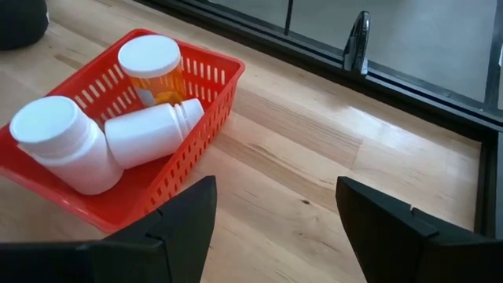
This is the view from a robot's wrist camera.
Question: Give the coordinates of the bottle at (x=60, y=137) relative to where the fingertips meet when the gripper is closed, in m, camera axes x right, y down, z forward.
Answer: (-0.123, -0.021, 0.035)

